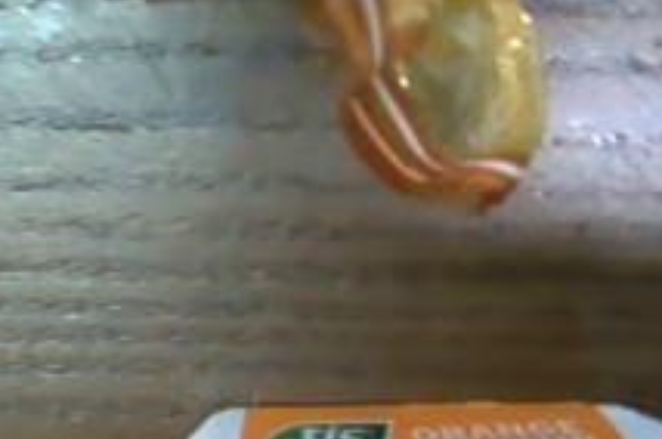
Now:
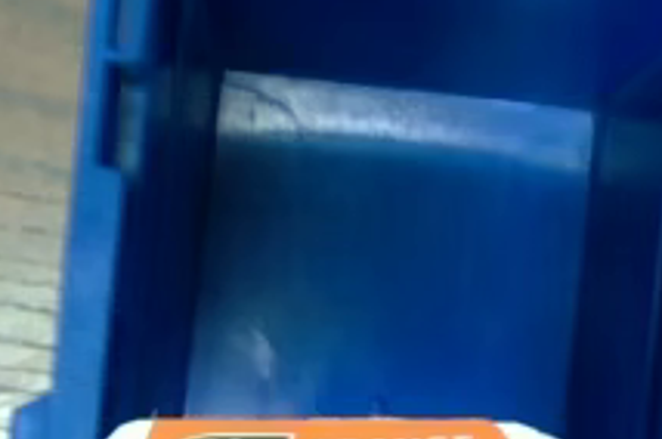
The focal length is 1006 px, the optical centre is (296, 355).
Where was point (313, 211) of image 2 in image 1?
out of view
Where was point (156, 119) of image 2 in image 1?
out of view
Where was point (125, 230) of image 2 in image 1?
out of view
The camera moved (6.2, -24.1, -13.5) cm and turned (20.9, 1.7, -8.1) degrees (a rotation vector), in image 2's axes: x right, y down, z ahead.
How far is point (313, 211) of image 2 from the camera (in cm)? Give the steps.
Same point in image 1: out of view, so can't triangulate
Depth ≈ 21.2 cm
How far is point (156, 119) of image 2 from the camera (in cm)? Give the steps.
Same point in image 1: out of view, so can't triangulate
Depth ≈ 14.8 cm
